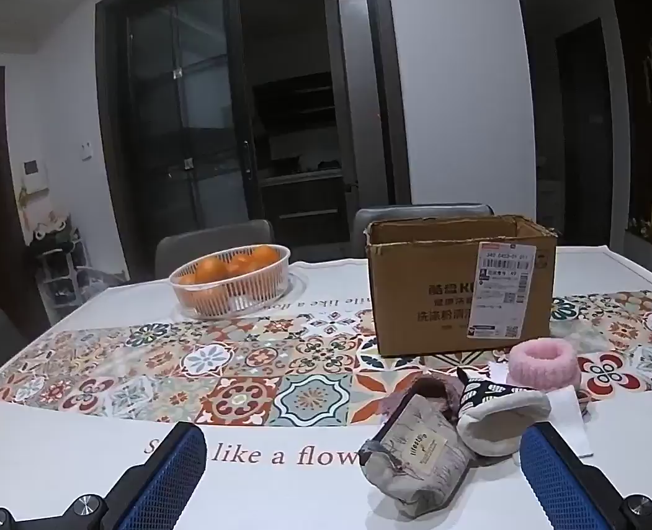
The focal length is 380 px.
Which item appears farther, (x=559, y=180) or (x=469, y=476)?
(x=559, y=180)

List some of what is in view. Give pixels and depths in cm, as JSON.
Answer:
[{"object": "grey drawstring pouch", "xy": [420, 468], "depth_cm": 24.5}]

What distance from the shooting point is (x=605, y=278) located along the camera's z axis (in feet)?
2.04

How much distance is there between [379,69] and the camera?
5.120 feet

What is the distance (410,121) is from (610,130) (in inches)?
78.33

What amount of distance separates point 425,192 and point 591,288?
1.11 m

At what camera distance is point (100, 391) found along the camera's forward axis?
1.626 ft

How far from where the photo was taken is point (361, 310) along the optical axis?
2.093 ft

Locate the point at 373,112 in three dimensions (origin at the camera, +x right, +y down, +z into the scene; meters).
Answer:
(0.207, -0.728, 1.697)

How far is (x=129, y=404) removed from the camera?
1.494 ft

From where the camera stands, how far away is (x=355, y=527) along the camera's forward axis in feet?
0.81

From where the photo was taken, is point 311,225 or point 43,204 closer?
point 43,204

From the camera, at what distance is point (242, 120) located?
69.20 inches

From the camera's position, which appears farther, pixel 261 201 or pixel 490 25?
pixel 261 201

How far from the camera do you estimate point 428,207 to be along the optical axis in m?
0.94

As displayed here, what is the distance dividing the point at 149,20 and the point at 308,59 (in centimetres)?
198.6

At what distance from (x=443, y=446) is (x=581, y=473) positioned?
233mm

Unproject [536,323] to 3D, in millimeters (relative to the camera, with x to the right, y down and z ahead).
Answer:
(271, 70, 436)
